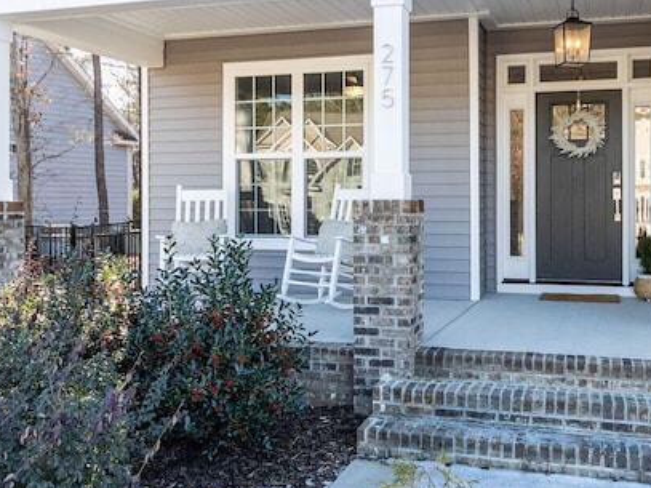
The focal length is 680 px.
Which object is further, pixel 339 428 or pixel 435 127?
pixel 435 127

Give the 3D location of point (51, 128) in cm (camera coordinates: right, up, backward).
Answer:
(-595, 254, -1531)

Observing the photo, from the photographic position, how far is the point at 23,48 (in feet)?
39.2

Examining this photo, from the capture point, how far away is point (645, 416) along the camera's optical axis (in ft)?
10.8

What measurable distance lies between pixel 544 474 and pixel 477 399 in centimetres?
51

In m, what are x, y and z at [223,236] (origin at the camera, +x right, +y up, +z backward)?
(-0.93, 0.08, -6.36)

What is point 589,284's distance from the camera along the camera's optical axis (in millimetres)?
6059

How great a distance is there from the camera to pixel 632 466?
3.11 meters

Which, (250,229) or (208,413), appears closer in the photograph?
(208,413)

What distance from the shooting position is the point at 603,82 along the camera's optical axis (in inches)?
230

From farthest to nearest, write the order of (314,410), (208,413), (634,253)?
(634,253), (314,410), (208,413)

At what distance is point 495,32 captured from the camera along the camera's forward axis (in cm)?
605

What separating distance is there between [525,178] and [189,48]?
3558 mm

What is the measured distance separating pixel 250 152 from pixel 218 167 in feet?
1.21

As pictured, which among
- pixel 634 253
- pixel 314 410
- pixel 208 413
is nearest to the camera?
pixel 208 413

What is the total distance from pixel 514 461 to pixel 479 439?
197 mm

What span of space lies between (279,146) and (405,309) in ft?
10.3

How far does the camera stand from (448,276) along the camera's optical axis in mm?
5935

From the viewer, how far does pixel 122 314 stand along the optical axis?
3799mm

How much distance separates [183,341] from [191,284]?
67 centimetres

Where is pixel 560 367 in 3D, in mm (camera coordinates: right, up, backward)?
(1304, -683, -3684)

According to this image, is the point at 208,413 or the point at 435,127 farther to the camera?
the point at 435,127

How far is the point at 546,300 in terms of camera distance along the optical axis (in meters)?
5.69
